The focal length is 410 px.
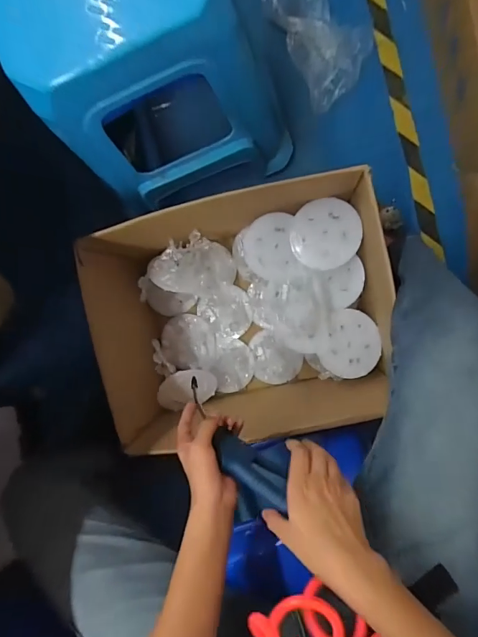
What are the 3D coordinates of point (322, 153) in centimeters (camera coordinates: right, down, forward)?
(20.3, -40.1, 98.9)

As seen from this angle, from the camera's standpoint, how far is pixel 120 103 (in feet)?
1.89

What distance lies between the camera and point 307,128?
0.97 m

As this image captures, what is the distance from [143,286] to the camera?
883 mm

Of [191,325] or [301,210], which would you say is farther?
[191,325]

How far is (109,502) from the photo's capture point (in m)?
0.59

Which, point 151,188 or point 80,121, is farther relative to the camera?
point 151,188

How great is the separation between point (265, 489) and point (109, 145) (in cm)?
54.8

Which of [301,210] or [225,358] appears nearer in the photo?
[301,210]

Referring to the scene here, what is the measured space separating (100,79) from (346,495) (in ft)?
1.89

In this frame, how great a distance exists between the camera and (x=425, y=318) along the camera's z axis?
1.718 ft

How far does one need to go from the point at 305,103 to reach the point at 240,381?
669mm

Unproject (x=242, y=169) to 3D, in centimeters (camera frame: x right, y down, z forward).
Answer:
(0.7, -32.5, 89.2)

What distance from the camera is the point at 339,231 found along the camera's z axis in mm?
755

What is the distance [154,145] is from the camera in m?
1.03

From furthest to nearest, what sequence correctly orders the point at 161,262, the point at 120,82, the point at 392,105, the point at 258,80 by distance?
the point at 392,105
the point at 161,262
the point at 258,80
the point at 120,82

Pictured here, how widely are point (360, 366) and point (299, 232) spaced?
0.28 meters

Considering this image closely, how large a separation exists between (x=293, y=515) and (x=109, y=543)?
266 mm

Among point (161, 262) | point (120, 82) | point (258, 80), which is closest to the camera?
point (120, 82)

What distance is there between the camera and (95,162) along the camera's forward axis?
67.1 cm

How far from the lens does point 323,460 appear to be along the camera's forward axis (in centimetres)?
43.2

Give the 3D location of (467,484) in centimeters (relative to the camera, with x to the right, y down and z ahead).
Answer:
(23.7, 17.3, 42.4)

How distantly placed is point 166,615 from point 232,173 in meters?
0.79
